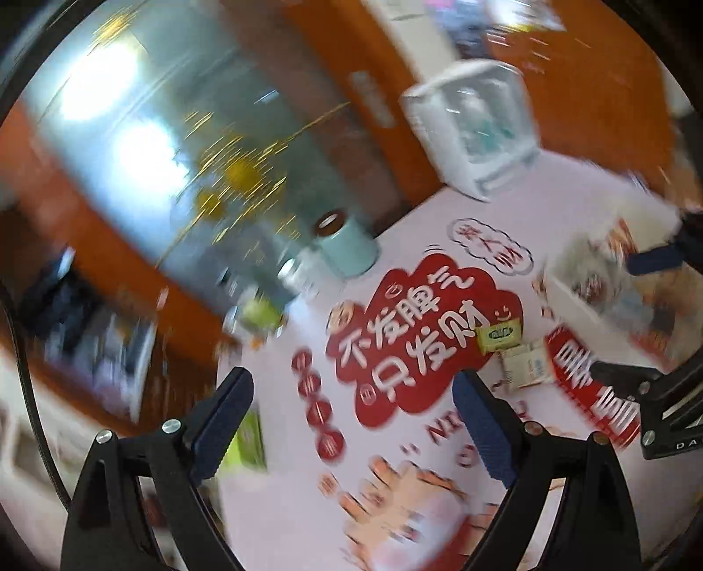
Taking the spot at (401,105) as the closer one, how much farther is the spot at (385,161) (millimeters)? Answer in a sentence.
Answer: The spot at (385,161) sits deeper in the scene than the spot at (401,105), by 98 millimeters.
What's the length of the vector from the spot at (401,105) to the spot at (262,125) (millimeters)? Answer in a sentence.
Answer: The spot at (401,105) and the spot at (262,125) sit about 320 millimeters from each other.
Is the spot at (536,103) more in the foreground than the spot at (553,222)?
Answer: No.
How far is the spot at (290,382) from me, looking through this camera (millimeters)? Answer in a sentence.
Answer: In camera coordinates, the spot at (290,382) has a depth of 523 millimeters.
